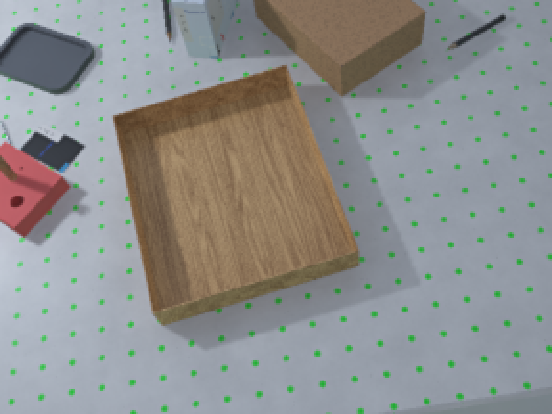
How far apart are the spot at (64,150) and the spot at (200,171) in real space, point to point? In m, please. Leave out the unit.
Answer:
0.21
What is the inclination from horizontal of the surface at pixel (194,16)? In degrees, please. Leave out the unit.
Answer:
90
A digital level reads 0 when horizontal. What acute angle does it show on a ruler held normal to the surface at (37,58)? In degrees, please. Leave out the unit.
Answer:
90
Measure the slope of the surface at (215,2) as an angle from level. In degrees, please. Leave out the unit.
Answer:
89
